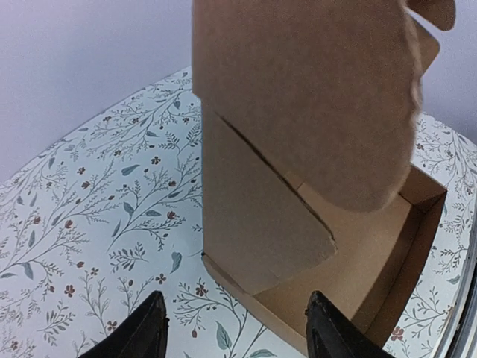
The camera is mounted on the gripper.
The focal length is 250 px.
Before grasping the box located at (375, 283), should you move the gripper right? yep
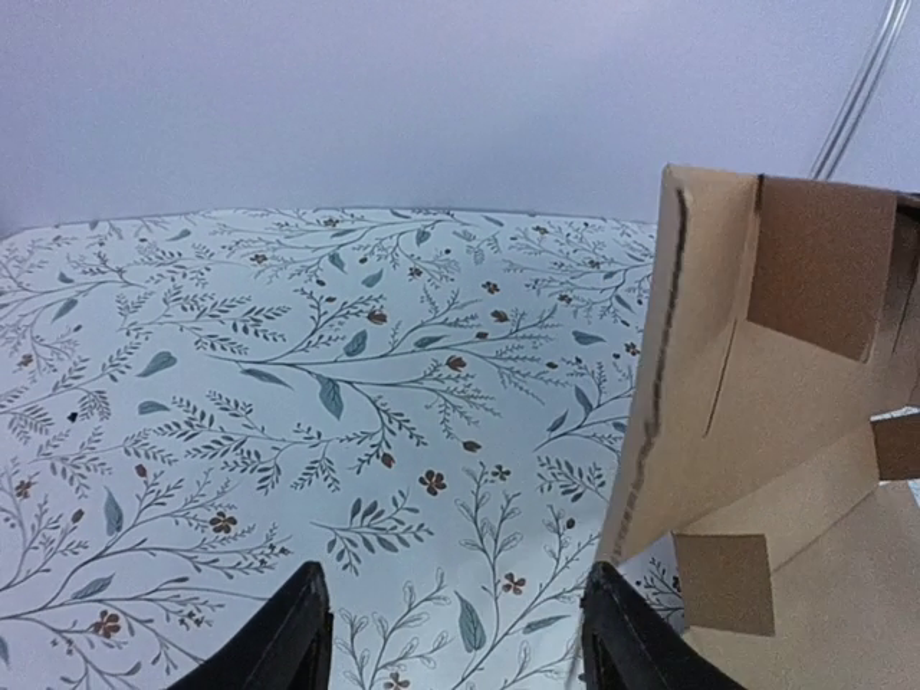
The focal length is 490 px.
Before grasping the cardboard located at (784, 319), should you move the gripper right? yep
